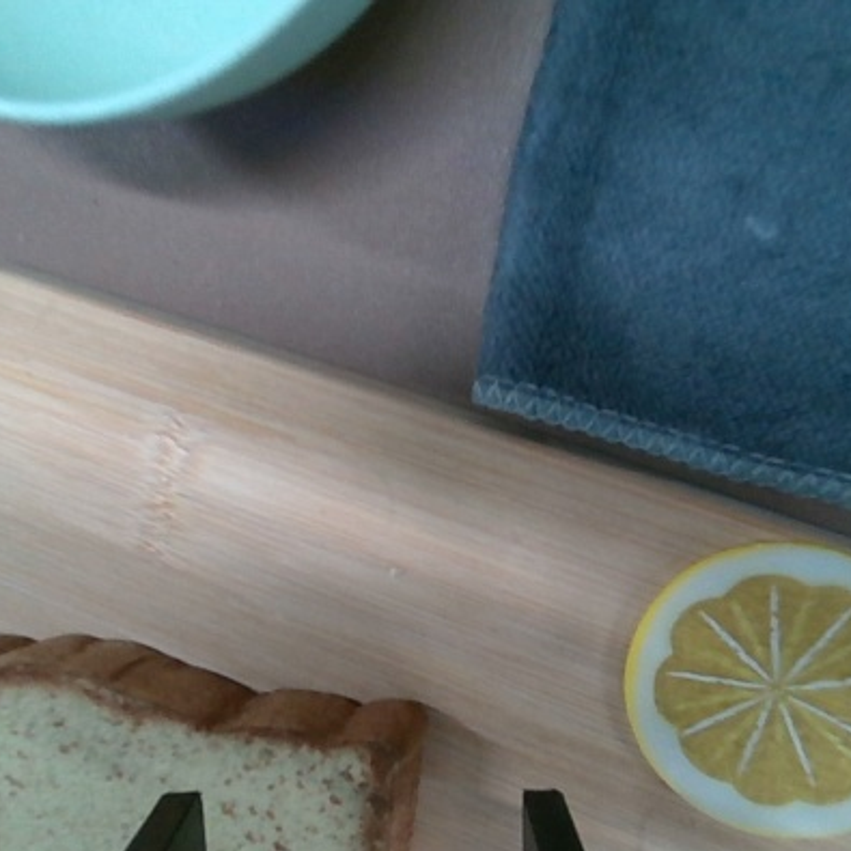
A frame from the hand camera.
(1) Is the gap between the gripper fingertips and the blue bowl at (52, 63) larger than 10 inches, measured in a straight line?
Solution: no
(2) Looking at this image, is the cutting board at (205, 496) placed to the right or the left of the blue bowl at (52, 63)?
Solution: right
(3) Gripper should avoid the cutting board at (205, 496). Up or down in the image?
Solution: down
